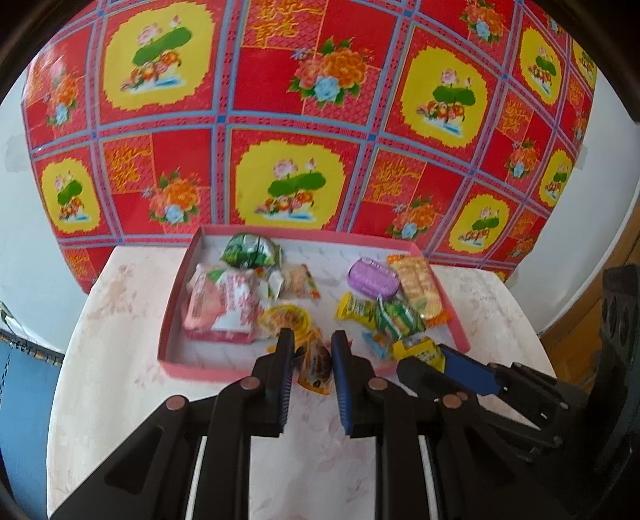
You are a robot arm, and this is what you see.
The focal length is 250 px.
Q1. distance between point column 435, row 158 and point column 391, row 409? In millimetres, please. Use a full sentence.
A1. Taking depth into account, point column 435, row 158 and point column 391, row 409 are 271 mm apart.

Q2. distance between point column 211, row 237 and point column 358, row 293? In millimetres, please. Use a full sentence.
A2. Taking depth into account, point column 211, row 237 and point column 358, row 293 are 182 mm apart.

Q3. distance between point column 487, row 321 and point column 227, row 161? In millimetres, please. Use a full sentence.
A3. Taking depth into account, point column 487, row 321 and point column 227, row 161 are 383 mm apart.

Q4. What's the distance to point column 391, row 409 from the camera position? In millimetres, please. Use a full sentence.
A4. Seen from the camera, point column 391, row 409 lies at a depth of 65 mm.

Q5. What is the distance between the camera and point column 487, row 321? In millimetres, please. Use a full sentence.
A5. The picture puts point column 487, row 321 at a depth of 274 mm.

